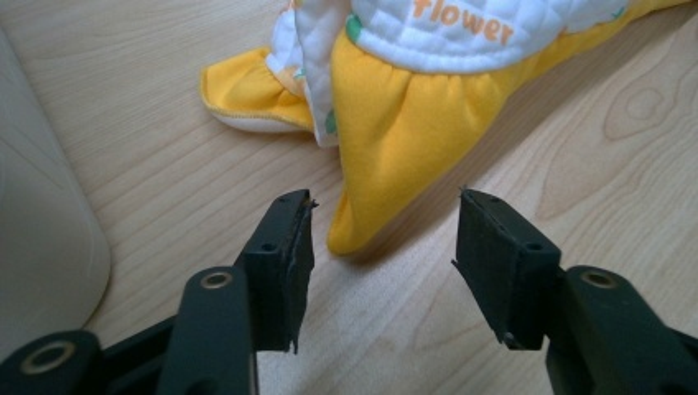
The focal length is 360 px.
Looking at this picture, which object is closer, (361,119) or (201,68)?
(361,119)

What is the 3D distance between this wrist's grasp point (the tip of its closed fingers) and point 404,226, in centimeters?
2.7

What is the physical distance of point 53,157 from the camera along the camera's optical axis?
13.5 centimetres

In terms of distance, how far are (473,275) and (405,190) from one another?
3.4 cm

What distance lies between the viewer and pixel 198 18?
20.6cm

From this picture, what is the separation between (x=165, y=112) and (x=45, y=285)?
9.5 cm

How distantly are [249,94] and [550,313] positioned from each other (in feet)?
0.450

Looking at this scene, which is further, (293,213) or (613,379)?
(293,213)

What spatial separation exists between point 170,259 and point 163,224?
0.62 inches

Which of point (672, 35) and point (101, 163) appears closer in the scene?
point (101, 163)

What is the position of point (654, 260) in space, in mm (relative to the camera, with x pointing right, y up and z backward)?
(111, -23, -129)

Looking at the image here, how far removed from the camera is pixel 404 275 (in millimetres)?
128

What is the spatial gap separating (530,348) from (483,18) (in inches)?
3.39

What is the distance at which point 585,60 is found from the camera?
0.598ft

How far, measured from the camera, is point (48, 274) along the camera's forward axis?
0.102m

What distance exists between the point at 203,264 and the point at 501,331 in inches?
4.06

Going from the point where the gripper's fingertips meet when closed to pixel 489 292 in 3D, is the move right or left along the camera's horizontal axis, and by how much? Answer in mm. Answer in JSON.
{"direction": "right", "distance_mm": 23}

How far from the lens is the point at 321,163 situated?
0.154 metres

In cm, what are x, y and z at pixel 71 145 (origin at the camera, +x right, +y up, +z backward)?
(-12.7, 2.4, -16.2)

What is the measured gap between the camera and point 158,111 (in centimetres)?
17.1

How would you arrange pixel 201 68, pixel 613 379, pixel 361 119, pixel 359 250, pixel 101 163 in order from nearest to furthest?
1. pixel 613 379
2. pixel 361 119
3. pixel 359 250
4. pixel 101 163
5. pixel 201 68

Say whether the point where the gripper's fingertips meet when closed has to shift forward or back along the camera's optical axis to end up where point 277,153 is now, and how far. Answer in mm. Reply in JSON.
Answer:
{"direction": "forward", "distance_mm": 43}

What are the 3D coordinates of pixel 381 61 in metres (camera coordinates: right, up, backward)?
(0.009, 0.039, -0.103)

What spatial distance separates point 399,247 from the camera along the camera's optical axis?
134 mm

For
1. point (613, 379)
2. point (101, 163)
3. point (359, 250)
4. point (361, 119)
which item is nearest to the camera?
point (613, 379)

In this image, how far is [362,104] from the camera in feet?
0.340

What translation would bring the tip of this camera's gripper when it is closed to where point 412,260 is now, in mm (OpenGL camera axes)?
(13, -16, -17)
